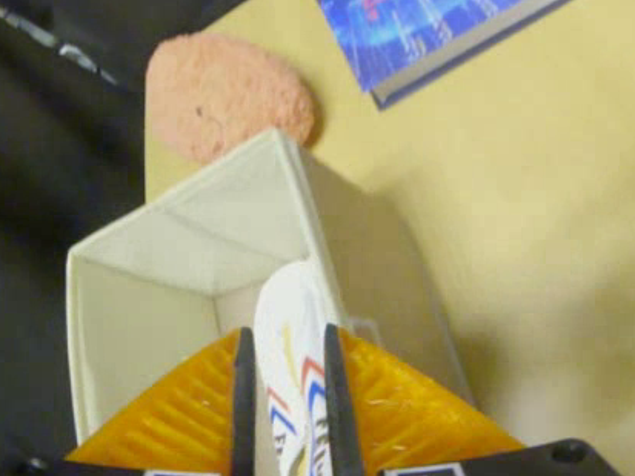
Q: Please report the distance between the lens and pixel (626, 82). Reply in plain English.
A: Pixel (626, 82) lies at roughly 0.322 metres from the camera.
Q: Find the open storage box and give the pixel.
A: (151, 298)
